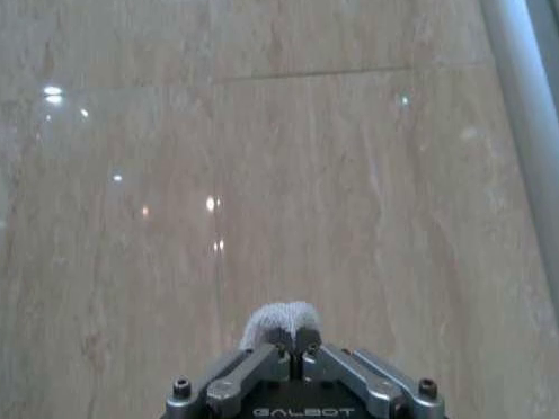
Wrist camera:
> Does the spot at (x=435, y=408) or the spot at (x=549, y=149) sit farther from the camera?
the spot at (x=549, y=149)
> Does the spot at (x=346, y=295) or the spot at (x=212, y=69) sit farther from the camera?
the spot at (x=212, y=69)
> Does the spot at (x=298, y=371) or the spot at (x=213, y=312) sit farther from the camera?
the spot at (x=213, y=312)
